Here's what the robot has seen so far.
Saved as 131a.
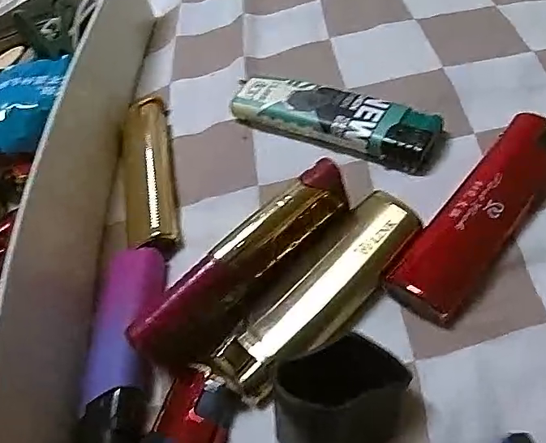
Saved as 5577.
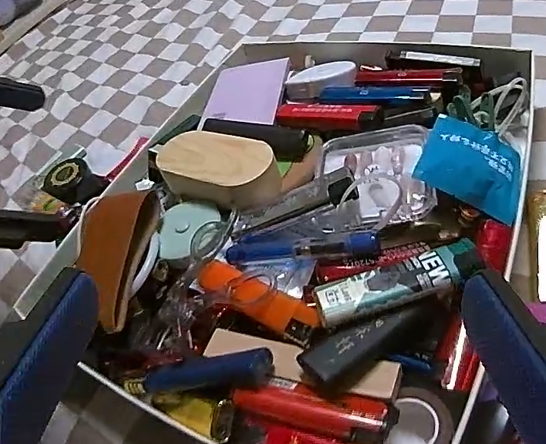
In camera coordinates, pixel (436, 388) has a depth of 8 inches.
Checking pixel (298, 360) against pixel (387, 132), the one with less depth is pixel (298, 360).
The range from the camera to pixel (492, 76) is 12 inches.
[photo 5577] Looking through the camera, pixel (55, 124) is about 21 inches away.
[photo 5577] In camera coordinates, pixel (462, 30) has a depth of 16 inches.
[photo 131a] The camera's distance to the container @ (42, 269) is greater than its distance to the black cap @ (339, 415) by 2 inches.
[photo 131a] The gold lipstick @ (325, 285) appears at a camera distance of 6 inches.
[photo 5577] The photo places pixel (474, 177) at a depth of 10 inches.
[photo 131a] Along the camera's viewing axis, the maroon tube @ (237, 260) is 6 inches out.
